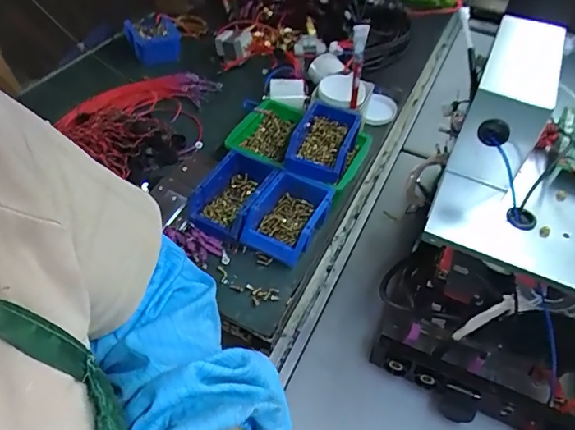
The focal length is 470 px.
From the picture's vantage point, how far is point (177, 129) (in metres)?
1.012

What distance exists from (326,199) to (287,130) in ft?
0.787

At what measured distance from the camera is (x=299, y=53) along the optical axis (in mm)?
1201

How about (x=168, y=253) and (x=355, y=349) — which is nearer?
(x=168, y=253)

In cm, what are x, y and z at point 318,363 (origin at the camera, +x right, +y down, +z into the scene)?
(4.8, 23.2, 73.9)

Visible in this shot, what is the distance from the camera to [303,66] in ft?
3.842

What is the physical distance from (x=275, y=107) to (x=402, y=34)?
2.178ft

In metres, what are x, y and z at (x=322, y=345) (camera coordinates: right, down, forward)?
(0.056, 0.212, 0.764)

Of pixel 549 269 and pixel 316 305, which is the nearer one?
pixel 549 269

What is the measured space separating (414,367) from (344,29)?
941 millimetres

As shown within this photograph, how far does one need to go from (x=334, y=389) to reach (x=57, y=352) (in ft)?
1.822

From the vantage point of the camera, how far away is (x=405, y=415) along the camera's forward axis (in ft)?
2.168

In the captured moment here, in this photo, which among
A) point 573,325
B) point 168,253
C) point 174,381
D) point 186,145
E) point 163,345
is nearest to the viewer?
point 174,381

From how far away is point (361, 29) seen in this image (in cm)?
81.6

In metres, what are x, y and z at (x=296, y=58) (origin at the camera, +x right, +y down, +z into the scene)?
(0.021, -0.376, 1.137)

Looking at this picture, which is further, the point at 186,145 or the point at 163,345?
the point at 186,145

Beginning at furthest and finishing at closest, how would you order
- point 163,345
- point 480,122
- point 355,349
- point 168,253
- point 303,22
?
point 303,22
point 355,349
point 480,122
point 168,253
point 163,345

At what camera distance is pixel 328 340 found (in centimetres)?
77.2

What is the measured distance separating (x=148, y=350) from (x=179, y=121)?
815 millimetres

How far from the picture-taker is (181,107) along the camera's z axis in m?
1.058

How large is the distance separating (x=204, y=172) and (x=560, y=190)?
0.596 metres

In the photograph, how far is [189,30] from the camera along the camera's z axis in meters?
1.280

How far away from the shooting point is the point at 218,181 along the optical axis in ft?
3.015
